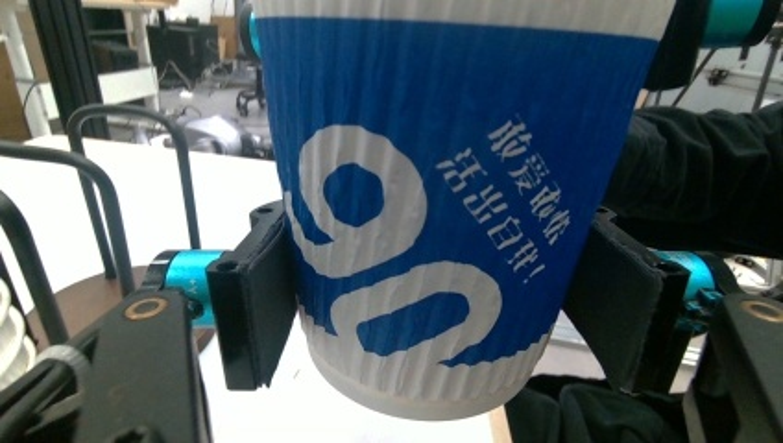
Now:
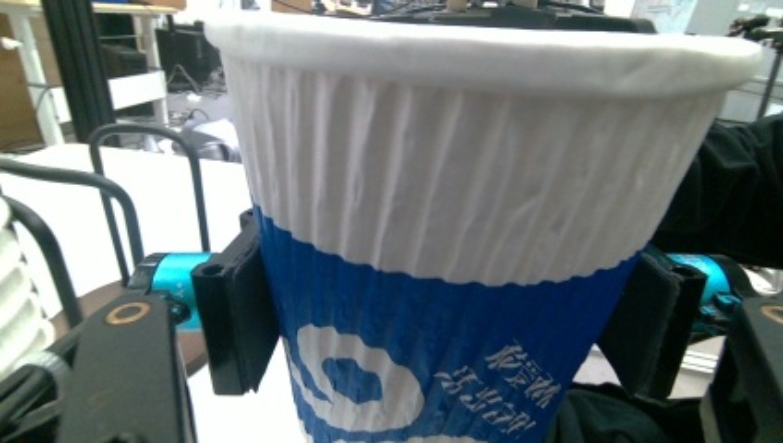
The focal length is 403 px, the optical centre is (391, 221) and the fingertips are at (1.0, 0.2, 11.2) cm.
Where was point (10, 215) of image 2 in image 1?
out of view
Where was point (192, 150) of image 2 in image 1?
[181, 136]
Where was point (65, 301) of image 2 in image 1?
[38, 297]
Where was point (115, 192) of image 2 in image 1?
[96, 175]
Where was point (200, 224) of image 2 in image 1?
[188, 217]
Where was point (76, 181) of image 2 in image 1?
[50, 159]
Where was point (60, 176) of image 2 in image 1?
[28, 150]
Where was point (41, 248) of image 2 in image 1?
[7, 231]
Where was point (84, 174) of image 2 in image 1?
[58, 152]
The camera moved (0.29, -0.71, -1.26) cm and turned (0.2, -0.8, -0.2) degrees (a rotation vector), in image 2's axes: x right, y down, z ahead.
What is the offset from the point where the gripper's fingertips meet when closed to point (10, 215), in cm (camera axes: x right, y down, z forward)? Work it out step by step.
Same point in image 1: out of view, so can't triangulate
Estimated depth ≈ 14.3 cm
Right of the camera ≈ -13.7 cm
Down from the camera ≈ -0.2 cm
Offset = (right, down, depth) - fingertips = (-13.7, -0.2, 14.3) - (1.0, 0.2, 11.2) = (-14.7, -0.4, 3.1) cm
Between the fingers? no
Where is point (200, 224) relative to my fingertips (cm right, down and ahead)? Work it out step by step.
Same point in image 1: (188, 217)
Lens distortion: small
Corrected for the turn = (188, 217) rotated by (-0.2, 0.8, 0.2) degrees = (195, 218)
Parallax in y = 218 - 224 = -6 px, too small to triangulate
Estimated depth ≈ 26.1 cm
Right of the camera = (x - centre x) * depth / focal length = (200 - 391) * 26.1 / 403 = -12.4 cm
Down from the camera = (y - centre y) * depth / focal length = (224 - 221) * 26.1 / 403 = 0.2 cm
Offset = (right, down, depth) - fingertips = (-12.4, 0.2, 26.1) - (1.0, 0.2, 11.2) = (-13.4, 0.0, 14.9) cm
Between the fingers? no
